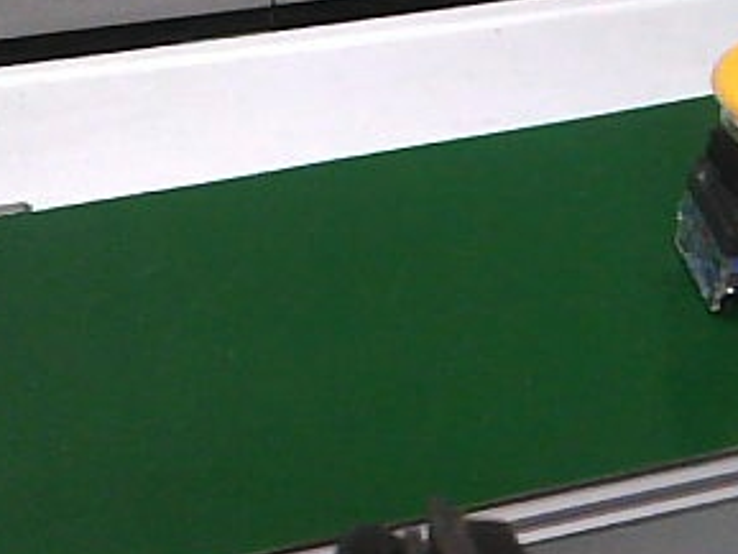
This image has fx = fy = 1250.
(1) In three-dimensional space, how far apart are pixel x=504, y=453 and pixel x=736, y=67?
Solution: 11.9 cm.
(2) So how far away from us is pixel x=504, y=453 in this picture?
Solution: 34.0 cm.
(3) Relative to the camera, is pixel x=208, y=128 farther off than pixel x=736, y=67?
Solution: Yes.
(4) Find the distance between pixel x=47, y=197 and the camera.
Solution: 52.2 cm.
